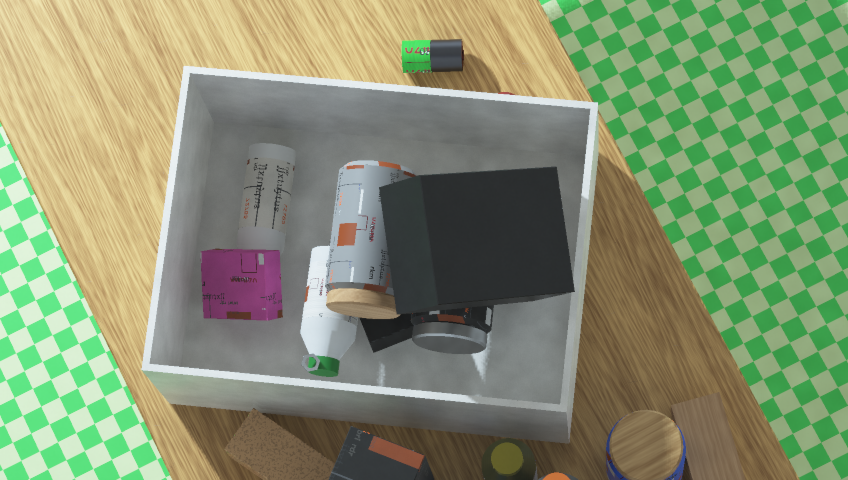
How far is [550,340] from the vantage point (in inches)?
107.23

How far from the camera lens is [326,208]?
9.093 feet

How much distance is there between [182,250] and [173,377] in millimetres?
156

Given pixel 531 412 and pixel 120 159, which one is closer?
pixel 531 412

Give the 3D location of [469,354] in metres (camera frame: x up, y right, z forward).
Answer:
(-0.114, 0.045, 2.726)

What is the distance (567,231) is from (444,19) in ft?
0.848

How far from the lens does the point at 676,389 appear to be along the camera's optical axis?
2707 millimetres

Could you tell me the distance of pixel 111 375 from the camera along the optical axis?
346.1 cm

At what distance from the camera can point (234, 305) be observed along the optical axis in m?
2.695

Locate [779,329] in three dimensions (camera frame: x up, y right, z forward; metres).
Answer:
(-0.112, 0.443, 3.420)

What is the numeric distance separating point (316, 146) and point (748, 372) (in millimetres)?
846

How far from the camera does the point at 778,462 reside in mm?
2683

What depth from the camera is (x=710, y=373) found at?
2.708m

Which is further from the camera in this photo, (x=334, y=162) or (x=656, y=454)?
(x=334, y=162)

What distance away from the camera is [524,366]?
2719 millimetres

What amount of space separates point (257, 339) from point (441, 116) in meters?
0.292

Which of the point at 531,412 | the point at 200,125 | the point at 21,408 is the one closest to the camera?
the point at 531,412
